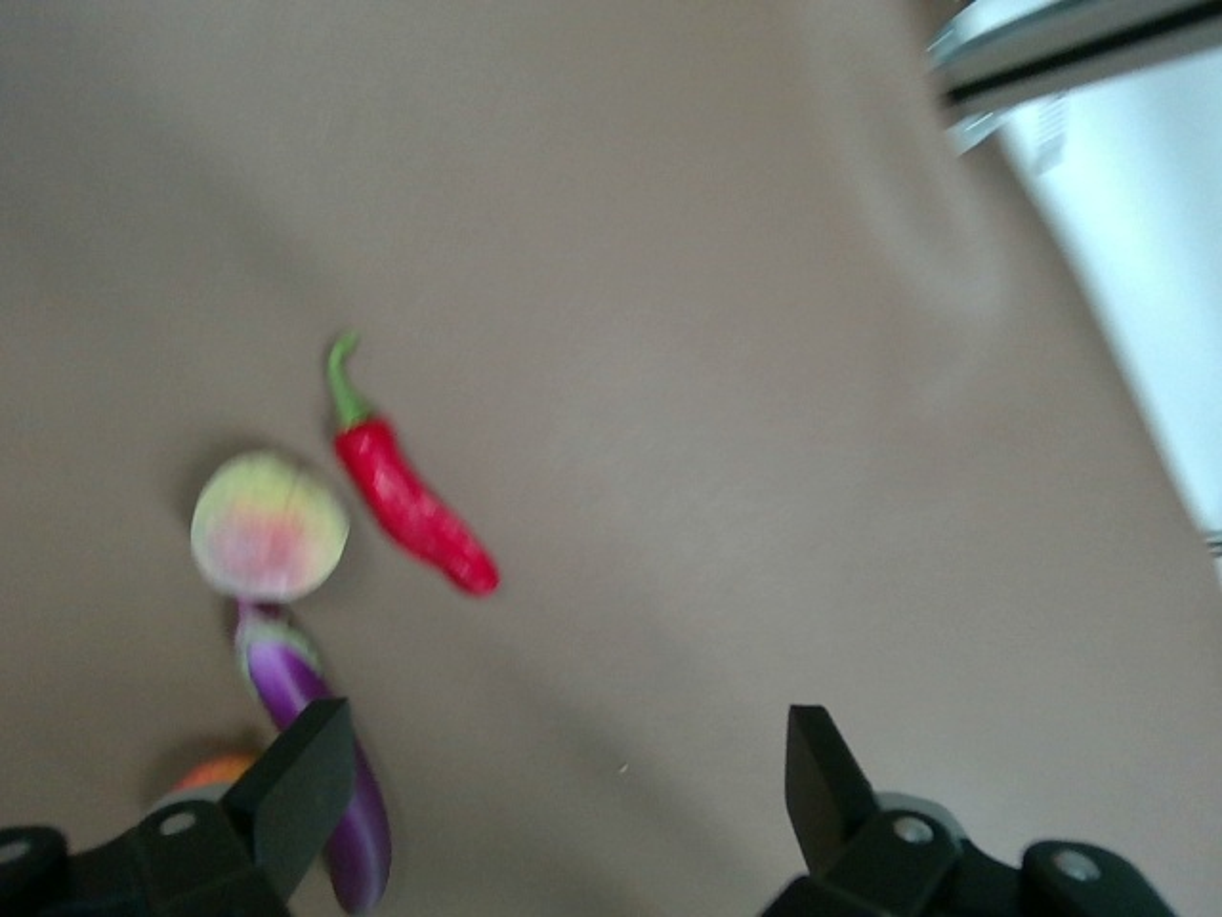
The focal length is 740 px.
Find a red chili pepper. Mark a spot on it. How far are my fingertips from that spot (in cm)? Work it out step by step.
Where the fingertips would meet: pixel (570, 746), depth ≈ 16.4 cm
Red chili pepper: pixel (409, 511), depth ≈ 41.7 cm
Ahead = object depth − fingertip depth = 41.7 − 16.4 = 25.3 cm
Right of the fingertips ≈ -10.7 cm
Down from the fingertips ≈ -3.7 cm
Distance = √(ahead² + right² + down²) = √(25.3² + (-10.7)² + (-3.7)²) = 27.7 cm
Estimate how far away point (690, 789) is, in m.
0.560
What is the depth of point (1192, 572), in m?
0.632
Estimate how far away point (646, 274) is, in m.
0.454
